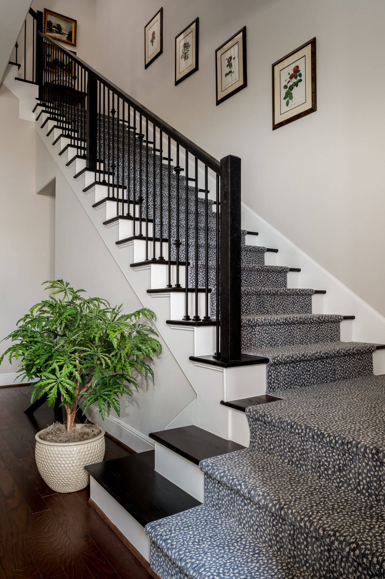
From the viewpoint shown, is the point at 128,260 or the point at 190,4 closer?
the point at 128,260

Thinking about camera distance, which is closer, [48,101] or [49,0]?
[48,101]

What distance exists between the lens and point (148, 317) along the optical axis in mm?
2211

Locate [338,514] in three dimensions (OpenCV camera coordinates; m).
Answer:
(0.40, 0.62, 1.07)

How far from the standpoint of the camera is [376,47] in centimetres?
232

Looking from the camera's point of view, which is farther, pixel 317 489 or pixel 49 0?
pixel 49 0

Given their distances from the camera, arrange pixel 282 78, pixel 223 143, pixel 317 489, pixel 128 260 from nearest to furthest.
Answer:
pixel 317 489
pixel 128 260
pixel 282 78
pixel 223 143

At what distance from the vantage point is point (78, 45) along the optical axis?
569 cm

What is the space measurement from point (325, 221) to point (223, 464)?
6.04 ft

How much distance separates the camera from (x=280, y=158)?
2.95 m

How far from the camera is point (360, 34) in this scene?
2.41 m

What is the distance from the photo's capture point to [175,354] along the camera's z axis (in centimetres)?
203

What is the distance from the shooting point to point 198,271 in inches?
85.0

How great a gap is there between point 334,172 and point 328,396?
1546 mm

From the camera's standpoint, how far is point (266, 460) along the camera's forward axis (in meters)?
1.45

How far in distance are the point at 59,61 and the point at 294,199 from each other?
4304 millimetres

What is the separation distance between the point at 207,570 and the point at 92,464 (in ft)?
3.00

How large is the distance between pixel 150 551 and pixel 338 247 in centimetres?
203

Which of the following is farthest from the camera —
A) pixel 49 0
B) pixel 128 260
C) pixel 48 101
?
pixel 49 0

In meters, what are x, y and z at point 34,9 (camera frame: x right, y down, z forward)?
(-2.15, -3.82, 5.30)

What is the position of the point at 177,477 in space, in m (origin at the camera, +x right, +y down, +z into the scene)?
(-0.06, 0.79, 1.63)

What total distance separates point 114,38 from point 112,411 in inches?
200

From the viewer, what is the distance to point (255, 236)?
318 cm
